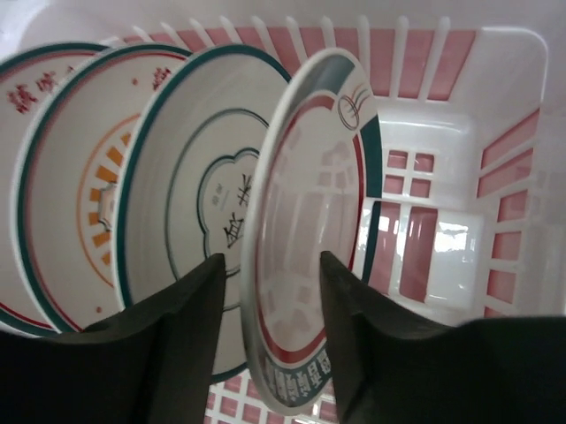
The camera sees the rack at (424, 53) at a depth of 19.9 cm.
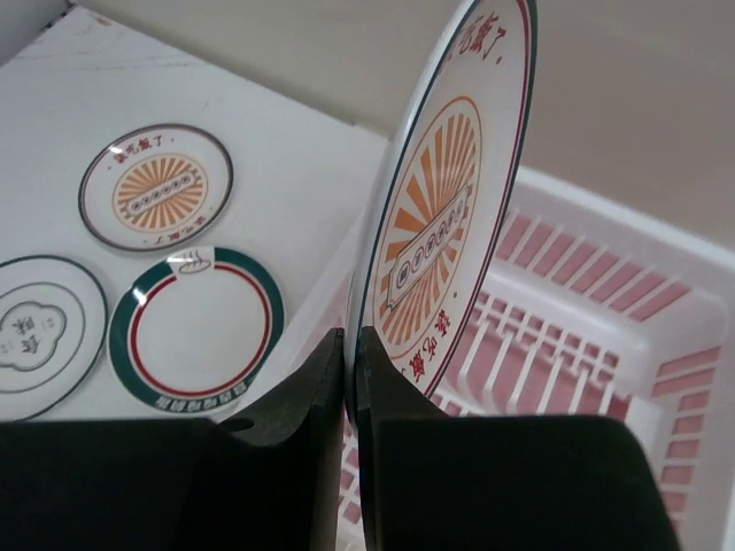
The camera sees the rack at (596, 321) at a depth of 45.6 cm.
